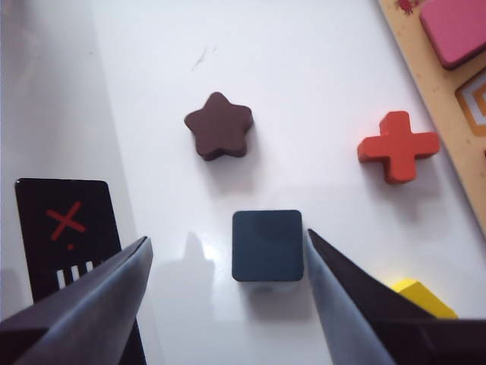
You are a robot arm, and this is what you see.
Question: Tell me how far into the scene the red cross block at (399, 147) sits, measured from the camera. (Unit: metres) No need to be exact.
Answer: 0.16m

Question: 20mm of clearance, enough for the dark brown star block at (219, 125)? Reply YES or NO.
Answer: NO

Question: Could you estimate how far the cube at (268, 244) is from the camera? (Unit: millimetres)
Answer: 155mm

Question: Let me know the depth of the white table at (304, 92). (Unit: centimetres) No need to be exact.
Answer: 18cm

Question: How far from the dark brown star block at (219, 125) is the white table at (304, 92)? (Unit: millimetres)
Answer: 47mm

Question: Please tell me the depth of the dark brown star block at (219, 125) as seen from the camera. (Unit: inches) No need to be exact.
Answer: 7in

